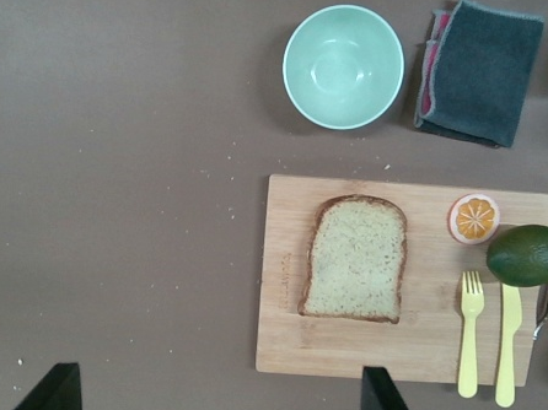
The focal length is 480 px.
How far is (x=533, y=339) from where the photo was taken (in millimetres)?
578

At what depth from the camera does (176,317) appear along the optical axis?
0.570 metres

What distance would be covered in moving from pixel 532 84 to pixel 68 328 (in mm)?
610

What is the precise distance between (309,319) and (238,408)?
5.89 inches

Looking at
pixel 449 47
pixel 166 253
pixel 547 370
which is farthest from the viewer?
pixel 547 370

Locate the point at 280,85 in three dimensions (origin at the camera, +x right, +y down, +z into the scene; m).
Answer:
(0.007, -0.132, 0.527)

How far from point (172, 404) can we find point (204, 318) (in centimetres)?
12.3

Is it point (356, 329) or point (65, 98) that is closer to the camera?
point (65, 98)

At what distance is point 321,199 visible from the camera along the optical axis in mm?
536

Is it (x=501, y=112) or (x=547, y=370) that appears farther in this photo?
(x=547, y=370)

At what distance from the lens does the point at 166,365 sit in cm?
58.0

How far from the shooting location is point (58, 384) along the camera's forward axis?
0.131 meters

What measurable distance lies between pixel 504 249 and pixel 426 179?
0.111 metres

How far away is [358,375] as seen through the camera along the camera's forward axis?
1.896 feet

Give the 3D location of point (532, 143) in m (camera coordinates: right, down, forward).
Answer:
(0.293, -0.070, 0.546)

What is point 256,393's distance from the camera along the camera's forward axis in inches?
23.23

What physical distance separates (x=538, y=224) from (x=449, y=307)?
13.9 centimetres

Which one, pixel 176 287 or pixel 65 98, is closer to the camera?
pixel 65 98

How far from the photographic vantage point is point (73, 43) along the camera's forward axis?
0.511 meters

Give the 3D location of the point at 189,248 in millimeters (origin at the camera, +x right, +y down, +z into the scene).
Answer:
(-99, 51, 556)

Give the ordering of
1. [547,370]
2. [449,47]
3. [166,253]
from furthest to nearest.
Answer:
[547,370] → [166,253] → [449,47]

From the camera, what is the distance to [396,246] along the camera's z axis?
532mm

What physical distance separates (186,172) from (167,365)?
24.0 centimetres
